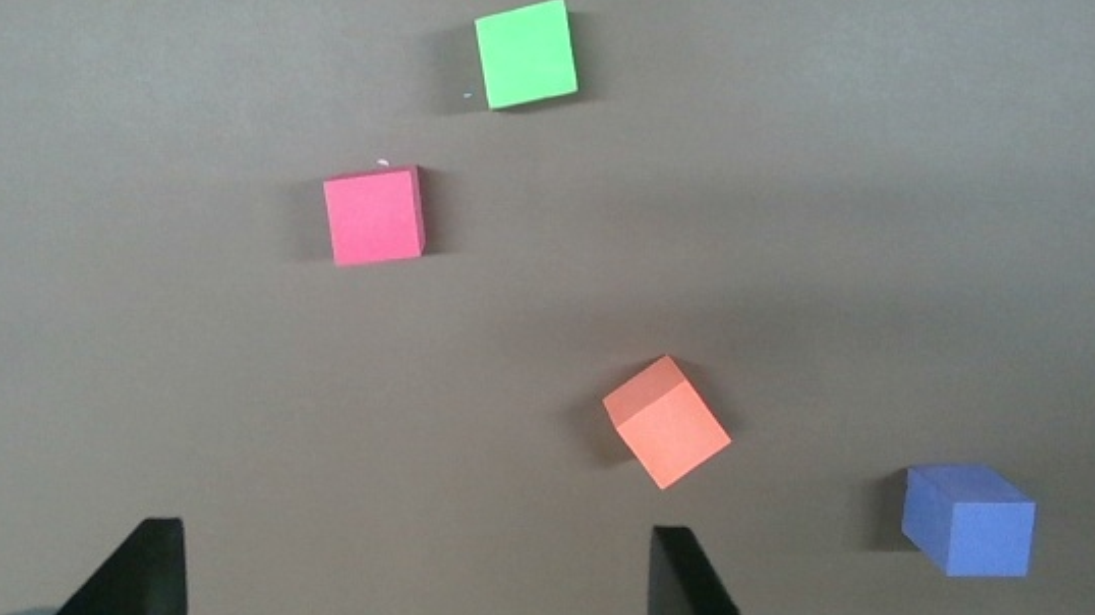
Is the breadth of the pink block seen at (373,206) smaller than 30 mm?
no
How wide is the orange block seen at (662,420) from the gripper's point of view (millimetres)?
61 mm
Quick check: how far is the purple block seen at (965,518) from the pink block seen at (373,206) (millimetres)?
485 mm
Is the green cube small enough across to fit a 120 mm opening?
yes
In this picture, how far from the camera is the orange block seen at (662,420) (millimetres)?
565 mm
